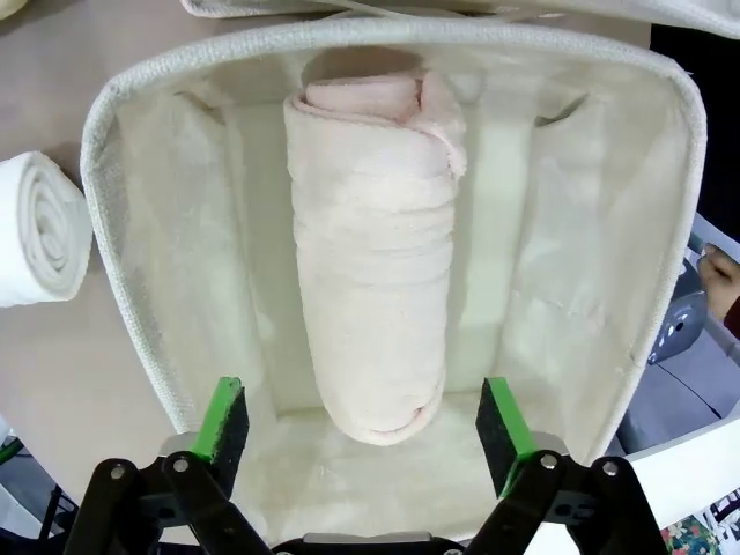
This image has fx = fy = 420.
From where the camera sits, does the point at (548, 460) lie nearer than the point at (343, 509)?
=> Yes
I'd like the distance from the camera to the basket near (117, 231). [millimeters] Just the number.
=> 113
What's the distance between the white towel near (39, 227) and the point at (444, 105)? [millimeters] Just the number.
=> 212
